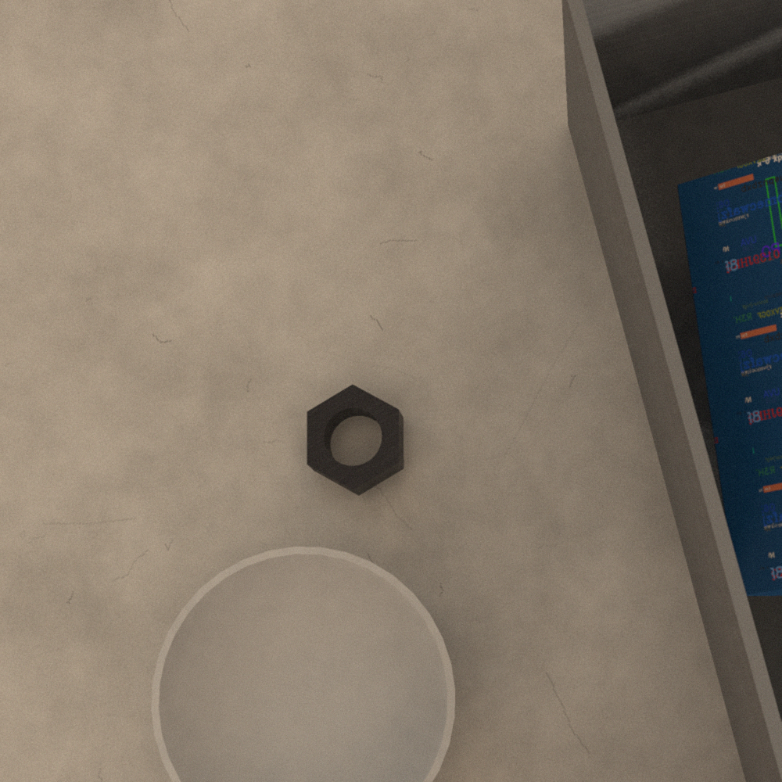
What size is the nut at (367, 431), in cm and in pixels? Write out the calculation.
Real size ≈ 4.4 cm
Edge pixels: (310, 466), (400, 413)
Apparent size = sqrt((400 - 310)^2 + (466 - 413)^2) = 104 px
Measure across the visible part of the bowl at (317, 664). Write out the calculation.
Real size ≈ 11.7 cm
Edge pixels: (156, 664), (450, 664)
Apparent size = 450 - 156 = 294 px
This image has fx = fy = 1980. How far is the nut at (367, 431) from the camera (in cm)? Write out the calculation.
Distance = focal length * real size / apparent size = 1980 * 4.4 / 104 = 83.8 cm
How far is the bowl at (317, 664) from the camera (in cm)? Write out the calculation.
Distance = focal length * real size / apparent size = 1980 * 11.7 / 294 = 78.8 cm
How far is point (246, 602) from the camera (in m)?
0.812
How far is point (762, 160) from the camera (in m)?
0.734
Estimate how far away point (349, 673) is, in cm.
82.0
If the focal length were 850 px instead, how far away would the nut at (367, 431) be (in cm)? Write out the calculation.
Distance = focal length * real size / apparent size = 850 * 4.4 / 104 = 36.0 cm
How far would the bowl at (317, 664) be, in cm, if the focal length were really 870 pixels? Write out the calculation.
Distance = focal length * real size / apparent size = 870 * 11.7 / 294 = 34.6 cm
